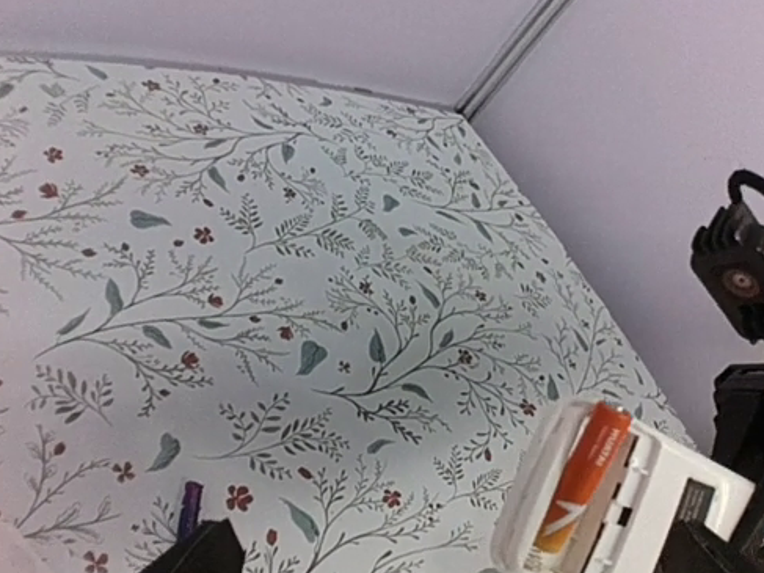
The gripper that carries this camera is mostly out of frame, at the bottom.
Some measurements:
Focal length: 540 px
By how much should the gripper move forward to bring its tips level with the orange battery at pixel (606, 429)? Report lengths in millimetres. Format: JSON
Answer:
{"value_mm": 41}
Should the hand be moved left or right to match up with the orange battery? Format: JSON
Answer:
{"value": "right"}
